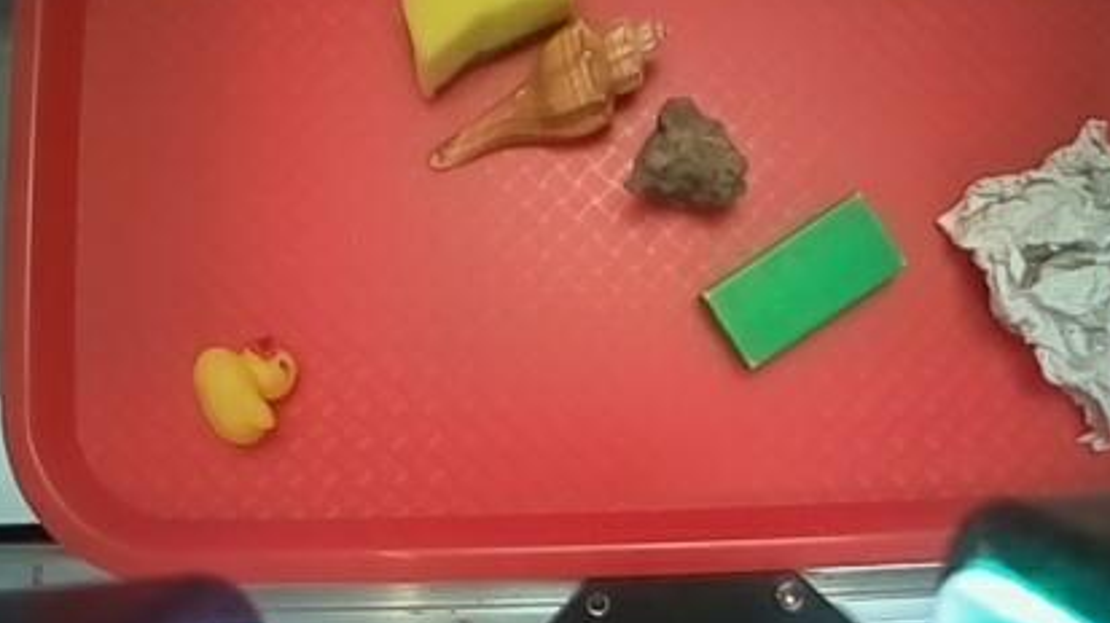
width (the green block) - 1.2 in.
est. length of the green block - 2.4 in.
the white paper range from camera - 10.7 in.
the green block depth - 11.0 in.
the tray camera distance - 11.3 in.
